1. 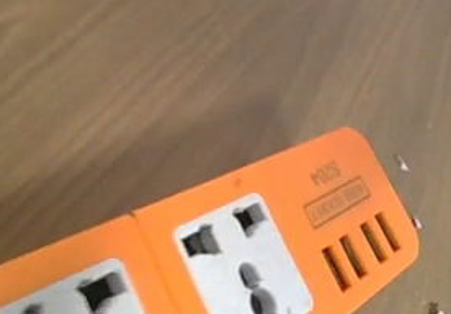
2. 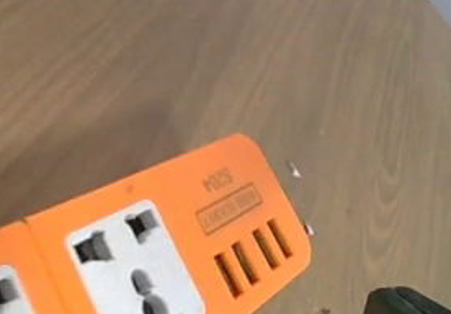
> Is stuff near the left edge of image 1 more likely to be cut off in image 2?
yes
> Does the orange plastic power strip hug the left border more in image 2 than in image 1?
yes
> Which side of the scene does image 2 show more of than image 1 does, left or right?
right
